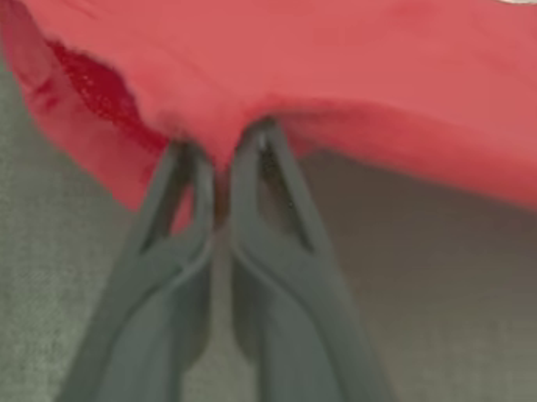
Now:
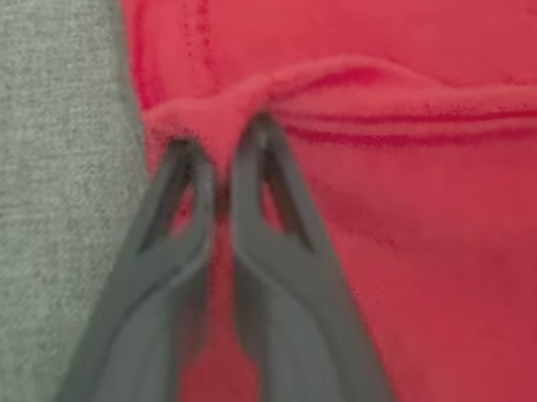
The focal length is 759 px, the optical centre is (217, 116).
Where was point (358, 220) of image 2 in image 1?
[82, 269]
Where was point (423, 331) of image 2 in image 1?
hidden
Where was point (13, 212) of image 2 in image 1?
out of view
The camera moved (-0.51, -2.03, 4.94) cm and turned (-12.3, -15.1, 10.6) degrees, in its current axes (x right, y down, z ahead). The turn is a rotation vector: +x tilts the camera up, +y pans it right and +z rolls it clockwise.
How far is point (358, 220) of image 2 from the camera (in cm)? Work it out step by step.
Same point in image 1: (82, 269)
Lens distortion: small
Without the rotation = (82, 269) rotated by (12.3, 15.1, -10.6) degrees = (299, 107)
Parallax in y = 107 - 220 = -113 px
Pixels from centre = 107 - 116 = -9 px
Depth = (focal length * move down - pixels from centre * move ahead) / parallax = (759 * (-2.03) - (-9) * 4.94) / (-113) = (-1540.77 - (-44.46)) / (-113) = -1496.31 / (-113) = 13.2 cm
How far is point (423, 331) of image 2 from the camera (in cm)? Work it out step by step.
Same point in image 1: hidden, so can't triangulate
Estimated depth: about 12.5 cm
